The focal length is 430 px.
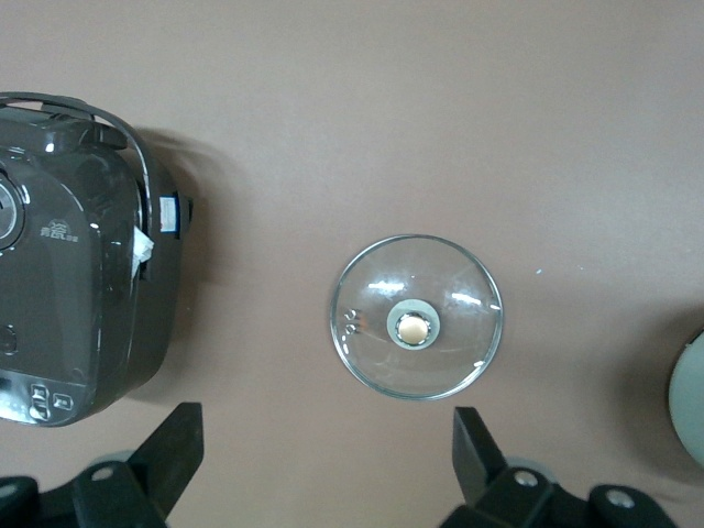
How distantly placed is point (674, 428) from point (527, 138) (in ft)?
1.460

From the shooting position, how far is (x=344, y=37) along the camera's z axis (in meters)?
0.577

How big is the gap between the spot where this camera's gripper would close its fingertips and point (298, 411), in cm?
51.1

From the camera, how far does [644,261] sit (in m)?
0.562

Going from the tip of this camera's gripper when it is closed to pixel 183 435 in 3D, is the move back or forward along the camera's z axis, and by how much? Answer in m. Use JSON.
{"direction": "back", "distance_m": 0.030}

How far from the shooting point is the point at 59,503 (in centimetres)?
10.2

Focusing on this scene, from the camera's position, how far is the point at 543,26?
0.546 m

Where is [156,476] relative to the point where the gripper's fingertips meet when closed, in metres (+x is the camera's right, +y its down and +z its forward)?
(-0.045, -0.004, -0.047)

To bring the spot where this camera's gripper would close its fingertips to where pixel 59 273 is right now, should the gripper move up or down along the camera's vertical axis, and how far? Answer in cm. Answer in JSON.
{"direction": "up", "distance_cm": 5.7}

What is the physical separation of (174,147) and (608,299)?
649 mm

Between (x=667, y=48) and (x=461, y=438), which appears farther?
(x=667, y=48)

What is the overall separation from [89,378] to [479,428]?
47.9 centimetres

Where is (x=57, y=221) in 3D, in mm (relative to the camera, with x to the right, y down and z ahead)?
(-307, -48, 435)

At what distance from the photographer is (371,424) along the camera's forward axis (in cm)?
63.3

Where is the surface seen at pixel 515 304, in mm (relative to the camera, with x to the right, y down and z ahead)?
(221, 49, 588)

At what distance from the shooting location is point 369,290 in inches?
24.05

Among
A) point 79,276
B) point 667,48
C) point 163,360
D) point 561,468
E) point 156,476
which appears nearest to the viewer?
point 156,476

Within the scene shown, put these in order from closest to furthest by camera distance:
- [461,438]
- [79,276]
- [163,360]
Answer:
[461,438], [79,276], [163,360]

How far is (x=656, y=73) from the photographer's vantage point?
53.5 centimetres

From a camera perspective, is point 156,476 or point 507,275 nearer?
point 156,476

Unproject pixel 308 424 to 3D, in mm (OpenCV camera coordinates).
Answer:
(-71, 236, 646)

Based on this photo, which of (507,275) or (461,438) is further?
(507,275)

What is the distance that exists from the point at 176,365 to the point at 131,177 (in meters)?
0.315

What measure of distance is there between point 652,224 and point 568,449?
12.97 inches

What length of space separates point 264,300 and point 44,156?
0.317 m

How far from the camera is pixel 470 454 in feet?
0.418

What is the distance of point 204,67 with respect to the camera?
23.81 inches
